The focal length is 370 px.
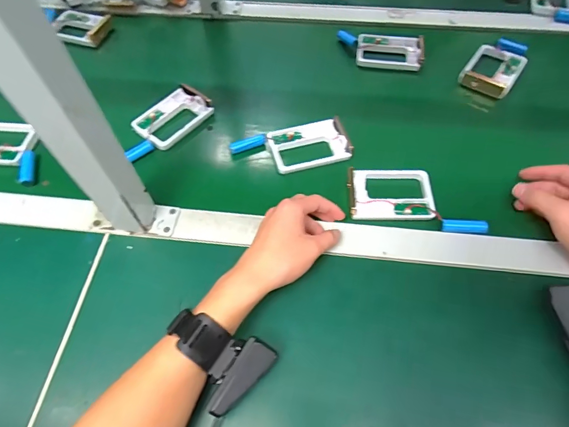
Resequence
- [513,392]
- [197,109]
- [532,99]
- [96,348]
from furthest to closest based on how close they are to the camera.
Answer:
[532,99], [197,109], [96,348], [513,392]

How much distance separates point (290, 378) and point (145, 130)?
369 mm

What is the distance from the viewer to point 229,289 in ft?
1.067

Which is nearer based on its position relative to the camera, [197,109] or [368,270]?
[368,270]

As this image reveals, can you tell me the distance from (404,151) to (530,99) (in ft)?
1.226

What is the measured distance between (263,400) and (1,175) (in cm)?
57.1

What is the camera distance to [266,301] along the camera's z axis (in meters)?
0.369

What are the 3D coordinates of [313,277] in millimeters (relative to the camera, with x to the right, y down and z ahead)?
(29, 65, 377)

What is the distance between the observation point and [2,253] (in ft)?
1.387

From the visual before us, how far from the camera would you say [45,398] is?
0.349 m

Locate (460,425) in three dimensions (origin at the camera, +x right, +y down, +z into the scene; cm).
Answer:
(15.6, 18.8, 33.1)

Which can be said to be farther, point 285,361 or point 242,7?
point 242,7

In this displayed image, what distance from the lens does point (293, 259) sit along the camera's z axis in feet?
1.144

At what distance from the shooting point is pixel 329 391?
0.347 meters

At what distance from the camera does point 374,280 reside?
375 millimetres

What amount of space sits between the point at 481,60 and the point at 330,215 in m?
0.411

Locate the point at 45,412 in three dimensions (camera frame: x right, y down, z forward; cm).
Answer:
(-22.1, 18.3, 34.5)

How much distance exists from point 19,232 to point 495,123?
1.240 meters

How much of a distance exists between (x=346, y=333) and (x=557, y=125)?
3.389ft

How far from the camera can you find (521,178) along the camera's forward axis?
44.4 centimetres

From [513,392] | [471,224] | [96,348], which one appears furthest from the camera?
[471,224]

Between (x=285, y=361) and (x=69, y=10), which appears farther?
(x=69, y=10)

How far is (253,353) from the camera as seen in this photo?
0.323 m
